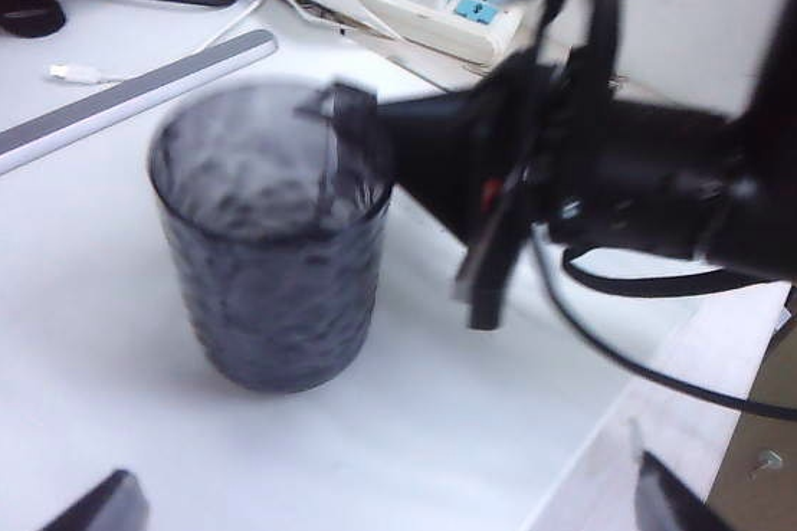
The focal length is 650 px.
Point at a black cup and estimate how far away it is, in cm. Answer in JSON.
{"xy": [268, 255], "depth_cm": 19.7}
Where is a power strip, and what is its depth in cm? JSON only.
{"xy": [402, 0], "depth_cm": 57.3}
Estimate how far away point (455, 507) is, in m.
0.256
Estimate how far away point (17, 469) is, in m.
0.234
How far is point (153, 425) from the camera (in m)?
0.255
